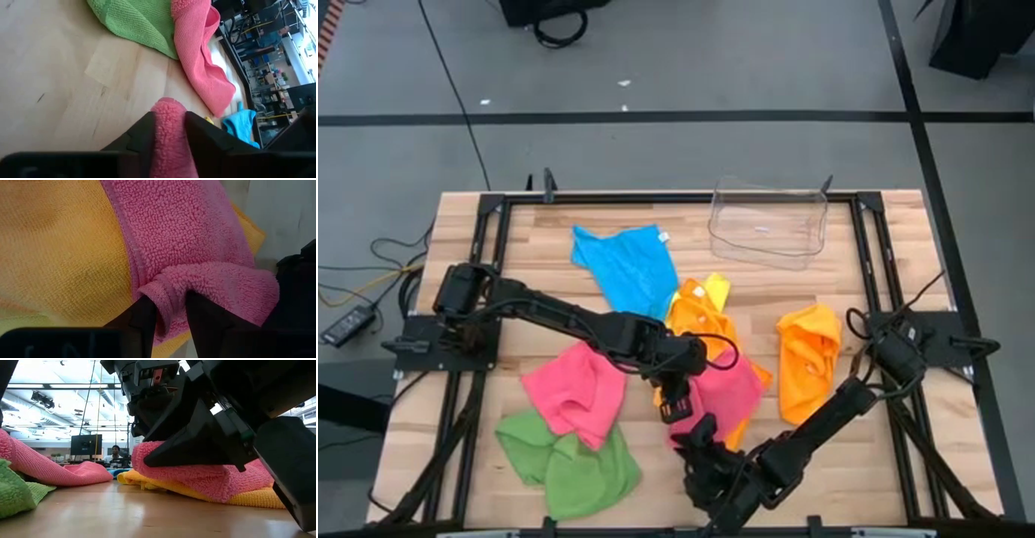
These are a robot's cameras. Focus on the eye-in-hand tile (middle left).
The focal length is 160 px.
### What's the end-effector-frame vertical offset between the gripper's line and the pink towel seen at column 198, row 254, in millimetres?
Roughly 27 mm up.

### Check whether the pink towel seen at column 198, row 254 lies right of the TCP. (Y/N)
Y

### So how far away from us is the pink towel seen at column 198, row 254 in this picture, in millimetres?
I'd say 114 mm.

